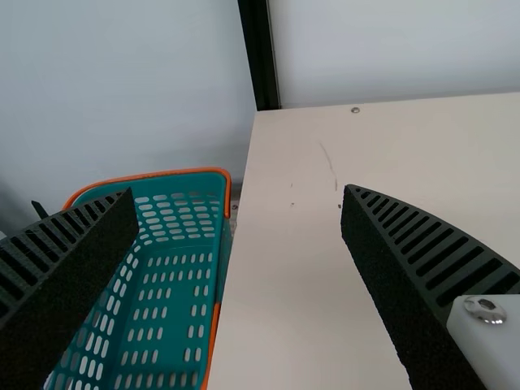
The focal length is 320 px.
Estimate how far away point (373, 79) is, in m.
0.552
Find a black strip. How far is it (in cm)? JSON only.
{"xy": [255, 26], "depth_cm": 46.7}
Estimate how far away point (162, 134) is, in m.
0.678
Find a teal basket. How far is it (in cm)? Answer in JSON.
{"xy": [143, 337], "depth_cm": 54.7}
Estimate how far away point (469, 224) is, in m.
0.347
